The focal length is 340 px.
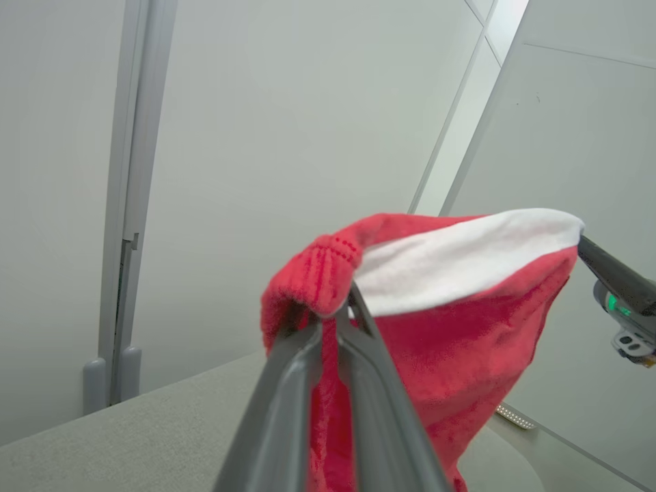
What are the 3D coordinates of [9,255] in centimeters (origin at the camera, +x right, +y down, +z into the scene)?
(-43.1, 1.3, 45.0)

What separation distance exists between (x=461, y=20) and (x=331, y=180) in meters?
0.645

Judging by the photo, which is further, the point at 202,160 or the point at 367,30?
the point at 367,30

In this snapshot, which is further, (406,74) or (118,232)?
(406,74)

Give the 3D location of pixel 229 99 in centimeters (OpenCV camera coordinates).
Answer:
(-17.1, -25.5, 58.3)

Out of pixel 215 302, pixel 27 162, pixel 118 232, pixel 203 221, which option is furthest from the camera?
pixel 215 302

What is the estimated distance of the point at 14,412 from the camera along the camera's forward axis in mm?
550

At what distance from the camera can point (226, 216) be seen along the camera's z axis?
697 millimetres

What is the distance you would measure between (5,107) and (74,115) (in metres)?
0.071

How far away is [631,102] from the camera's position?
2.676 ft

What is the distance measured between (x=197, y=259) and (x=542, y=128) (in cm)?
97.4

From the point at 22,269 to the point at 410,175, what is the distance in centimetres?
104.3

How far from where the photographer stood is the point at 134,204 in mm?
553

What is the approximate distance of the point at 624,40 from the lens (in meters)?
0.813

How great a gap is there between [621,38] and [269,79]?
3.040 ft

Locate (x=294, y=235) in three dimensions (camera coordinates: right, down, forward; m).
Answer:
(-0.087, -0.026, 0.880)

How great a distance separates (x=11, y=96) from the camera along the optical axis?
0.377 metres

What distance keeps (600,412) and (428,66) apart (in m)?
1.080

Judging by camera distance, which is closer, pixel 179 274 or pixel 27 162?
pixel 27 162

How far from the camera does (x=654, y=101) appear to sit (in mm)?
784

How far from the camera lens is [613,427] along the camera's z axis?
0.869m

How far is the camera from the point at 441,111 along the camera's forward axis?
112.1 cm

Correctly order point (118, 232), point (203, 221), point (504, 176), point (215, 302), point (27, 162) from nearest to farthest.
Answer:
point (27, 162)
point (118, 232)
point (203, 221)
point (215, 302)
point (504, 176)
